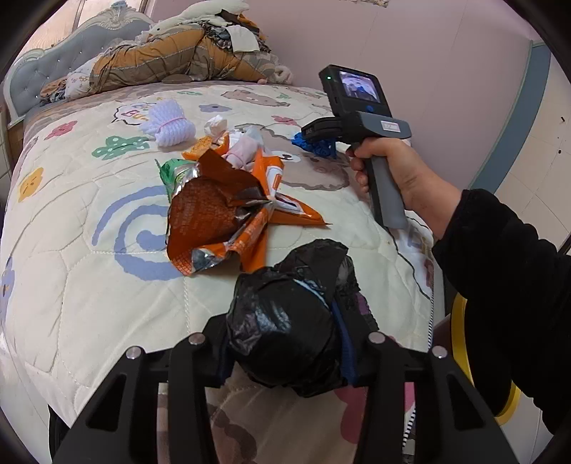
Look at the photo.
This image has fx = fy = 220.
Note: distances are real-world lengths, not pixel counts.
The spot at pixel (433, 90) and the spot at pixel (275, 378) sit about 1.810 metres from each other.
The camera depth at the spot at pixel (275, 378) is 0.078 metres.
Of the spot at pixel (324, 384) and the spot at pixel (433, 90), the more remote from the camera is the spot at pixel (433, 90).
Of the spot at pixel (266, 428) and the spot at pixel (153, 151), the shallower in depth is the spot at pixel (266, 428).
